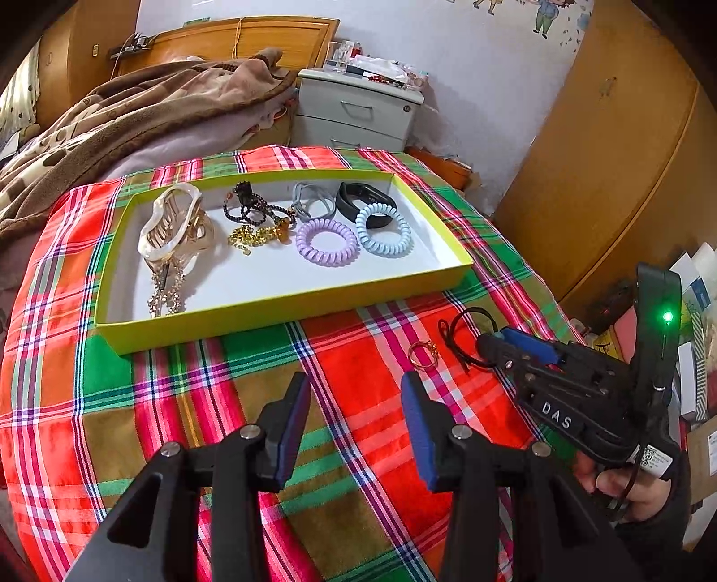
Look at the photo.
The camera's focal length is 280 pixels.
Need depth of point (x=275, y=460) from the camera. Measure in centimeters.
Measured from the camera, point (x=275, y=460) is 6.7 centimeters away.
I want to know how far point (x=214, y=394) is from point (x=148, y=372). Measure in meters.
A string stretched from point (x=214, y=394) to point (x=148, y=372) would measure 0.048 meters.
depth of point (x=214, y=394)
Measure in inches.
In this image, the depth of point (x=214, y=394) is roughly 5.4 inches.
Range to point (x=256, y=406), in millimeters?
Point (x=256, y=406) appears at a camera distance of 140 millimeters.
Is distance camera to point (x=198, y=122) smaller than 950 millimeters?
yes
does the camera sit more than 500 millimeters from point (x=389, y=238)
no
